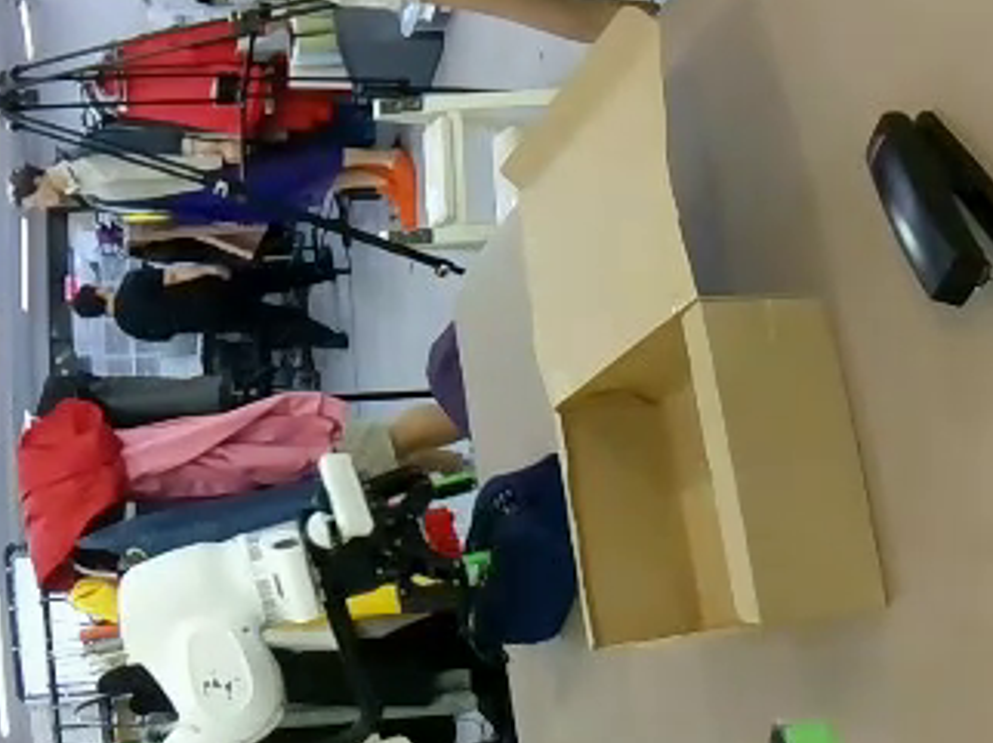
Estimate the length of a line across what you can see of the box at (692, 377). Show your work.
Real size ≈ 41.5 cm
Edges: (625, 13), (739, 626)
Size in the image = √((739 - 625)² + (626 - 13)²) = 624 px
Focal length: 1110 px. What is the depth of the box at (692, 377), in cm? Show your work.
Distance from the camera = focal length × real size / size in the image = 1110 × 41.5 / 624 = 73.8 cm
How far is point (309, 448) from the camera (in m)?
2.334
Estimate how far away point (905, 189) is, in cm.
45.9
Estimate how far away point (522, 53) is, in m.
3.430
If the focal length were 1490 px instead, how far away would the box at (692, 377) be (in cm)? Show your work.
Distance from the camera = focal length × real size / size in the image = 1490 × 41.5 / 624 = 99.1 cm
